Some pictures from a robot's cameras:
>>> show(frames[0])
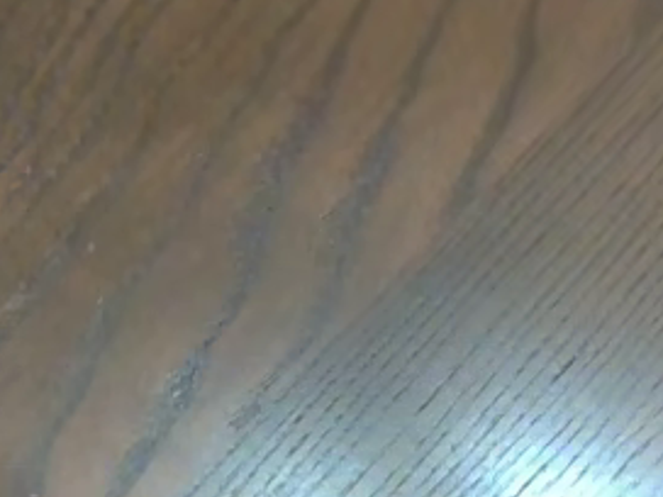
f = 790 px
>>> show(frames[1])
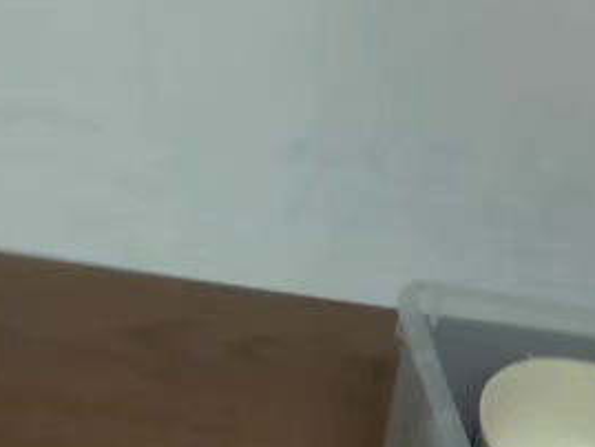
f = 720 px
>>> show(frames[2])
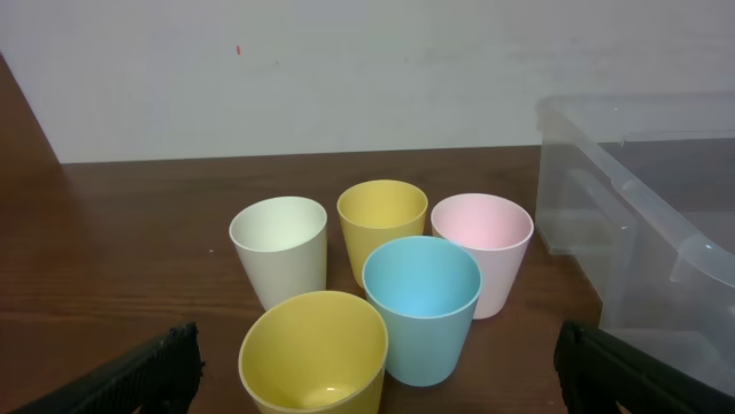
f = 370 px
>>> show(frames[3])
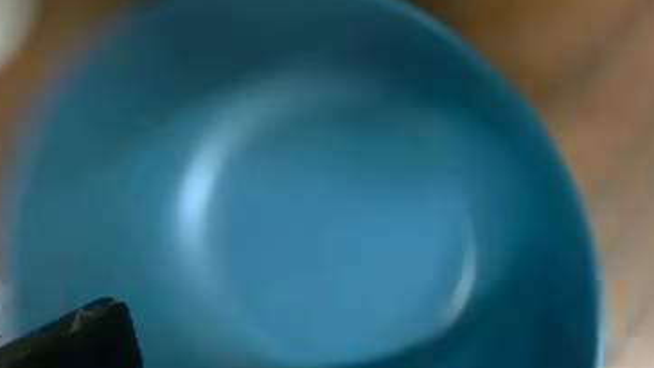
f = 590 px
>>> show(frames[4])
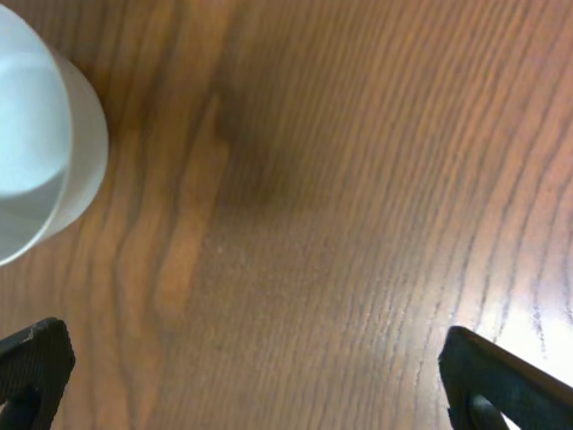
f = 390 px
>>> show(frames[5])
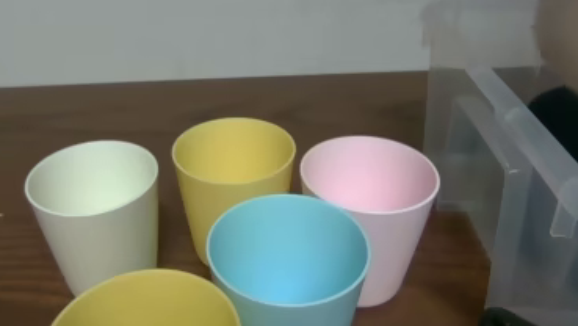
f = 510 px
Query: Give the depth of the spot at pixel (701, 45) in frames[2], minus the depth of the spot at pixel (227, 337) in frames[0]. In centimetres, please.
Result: 30.6cm.
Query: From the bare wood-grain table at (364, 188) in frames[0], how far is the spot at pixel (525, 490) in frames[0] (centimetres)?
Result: Roughly 9.7cm.
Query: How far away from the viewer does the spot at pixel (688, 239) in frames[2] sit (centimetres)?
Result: Roughly 17.3cm.
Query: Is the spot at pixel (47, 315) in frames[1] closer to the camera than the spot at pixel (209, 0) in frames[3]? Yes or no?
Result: No.
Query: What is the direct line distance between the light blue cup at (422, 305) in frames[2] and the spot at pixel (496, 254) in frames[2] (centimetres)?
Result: Roughly 7.3cm.
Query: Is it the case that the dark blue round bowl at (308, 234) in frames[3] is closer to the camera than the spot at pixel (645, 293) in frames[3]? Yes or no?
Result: No.
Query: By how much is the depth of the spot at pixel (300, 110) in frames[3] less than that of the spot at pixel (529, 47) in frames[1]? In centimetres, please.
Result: 40.3cm.
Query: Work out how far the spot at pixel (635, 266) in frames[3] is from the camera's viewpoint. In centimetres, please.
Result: Roughly 17.5cm.
